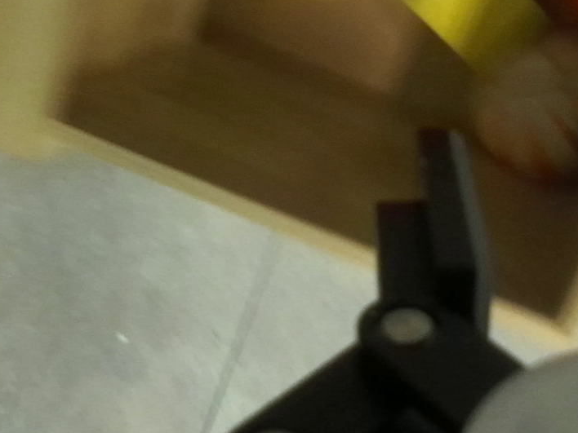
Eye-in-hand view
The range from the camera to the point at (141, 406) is 49.8 centimeters.
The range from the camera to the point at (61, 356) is 50.6 centimeters.
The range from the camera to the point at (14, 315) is 50.8 centimeters.
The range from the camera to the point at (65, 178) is 46.7 centimeters.
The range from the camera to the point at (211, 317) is 46.2 centimeters.
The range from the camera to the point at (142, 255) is 46.5 centimeters.
